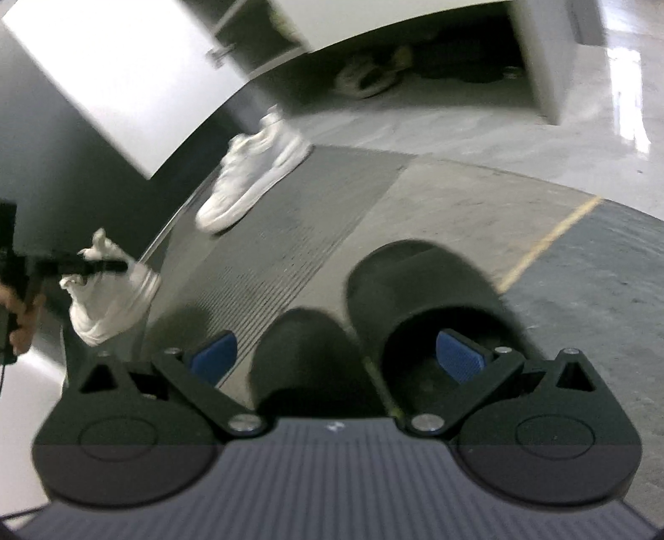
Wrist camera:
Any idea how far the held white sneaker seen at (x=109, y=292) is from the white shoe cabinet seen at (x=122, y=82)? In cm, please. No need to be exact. around 56 cm
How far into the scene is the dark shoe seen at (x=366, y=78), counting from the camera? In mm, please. around 584 mm
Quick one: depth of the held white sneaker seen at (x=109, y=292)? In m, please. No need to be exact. around 0.32 m
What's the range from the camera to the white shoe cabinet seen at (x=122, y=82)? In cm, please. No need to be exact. around 52 cm
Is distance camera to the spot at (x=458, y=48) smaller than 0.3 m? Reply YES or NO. NO
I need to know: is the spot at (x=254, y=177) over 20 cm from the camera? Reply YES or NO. YES
